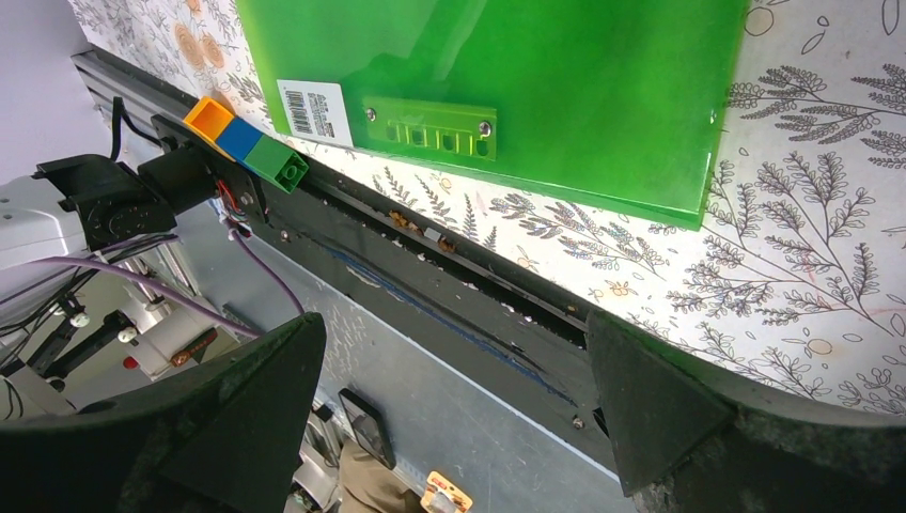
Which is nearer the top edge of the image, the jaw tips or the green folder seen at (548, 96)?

The green folder seen at (548, 96).

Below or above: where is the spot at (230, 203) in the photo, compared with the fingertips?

Above.

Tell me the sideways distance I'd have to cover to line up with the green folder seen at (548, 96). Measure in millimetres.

45 millimetres to the right.

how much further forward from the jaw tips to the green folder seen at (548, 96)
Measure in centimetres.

12.4 centimetres.

